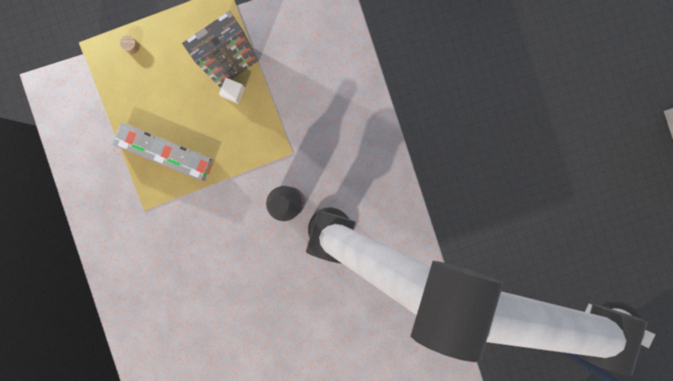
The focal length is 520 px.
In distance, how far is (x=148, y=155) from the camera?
3.165ft

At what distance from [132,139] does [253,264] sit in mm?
327

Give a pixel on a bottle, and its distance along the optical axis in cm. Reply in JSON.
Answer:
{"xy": [284, 203], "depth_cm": 78.1}

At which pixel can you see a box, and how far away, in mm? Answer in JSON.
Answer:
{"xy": [221, 49], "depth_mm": 834}

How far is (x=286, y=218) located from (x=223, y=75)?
301 millimetres

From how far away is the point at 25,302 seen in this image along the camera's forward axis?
110.6cm

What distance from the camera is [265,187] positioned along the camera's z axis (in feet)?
3.31

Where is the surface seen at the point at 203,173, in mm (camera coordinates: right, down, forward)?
(-247, -32, 967)

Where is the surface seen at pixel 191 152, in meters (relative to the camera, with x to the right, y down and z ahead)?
(-0.269, -0.072, 0.966)

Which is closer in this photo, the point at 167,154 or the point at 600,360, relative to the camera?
the point at 600,360

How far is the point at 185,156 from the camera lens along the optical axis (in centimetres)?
96.6

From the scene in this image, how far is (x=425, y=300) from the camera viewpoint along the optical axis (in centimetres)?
44.8

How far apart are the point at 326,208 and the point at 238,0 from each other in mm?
1148

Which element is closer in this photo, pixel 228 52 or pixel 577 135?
pixel 228 52

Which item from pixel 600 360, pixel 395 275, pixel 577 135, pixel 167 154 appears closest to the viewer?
pixel 395 275

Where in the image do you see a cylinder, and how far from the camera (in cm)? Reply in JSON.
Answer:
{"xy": [129, 44], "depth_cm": 97.8}

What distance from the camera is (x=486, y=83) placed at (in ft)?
6.06

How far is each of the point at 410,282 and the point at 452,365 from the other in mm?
600

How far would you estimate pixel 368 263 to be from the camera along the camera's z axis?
1.976 ft

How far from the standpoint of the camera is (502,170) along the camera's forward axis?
184.8cm
